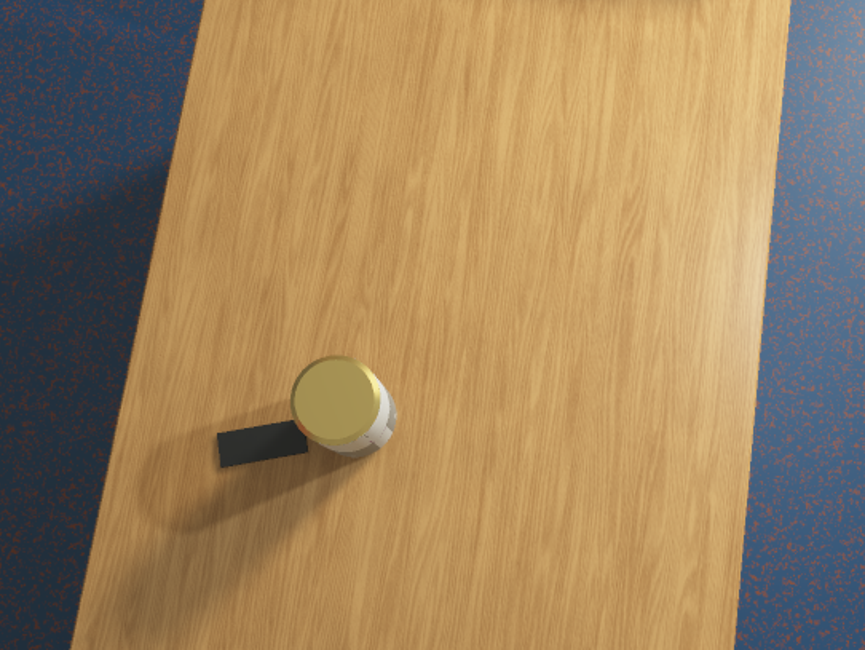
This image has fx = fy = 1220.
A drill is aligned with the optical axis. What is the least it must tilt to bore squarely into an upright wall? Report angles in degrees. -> 79 deg
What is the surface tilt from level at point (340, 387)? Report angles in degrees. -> 0 deg
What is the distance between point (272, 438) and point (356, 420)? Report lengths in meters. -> 0.145 metres
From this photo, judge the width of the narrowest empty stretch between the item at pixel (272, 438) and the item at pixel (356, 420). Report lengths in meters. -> 0.010 metres
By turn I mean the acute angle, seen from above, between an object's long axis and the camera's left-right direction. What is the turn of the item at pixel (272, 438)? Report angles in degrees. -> 9 deg
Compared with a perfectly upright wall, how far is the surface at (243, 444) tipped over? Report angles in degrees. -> 90 deg
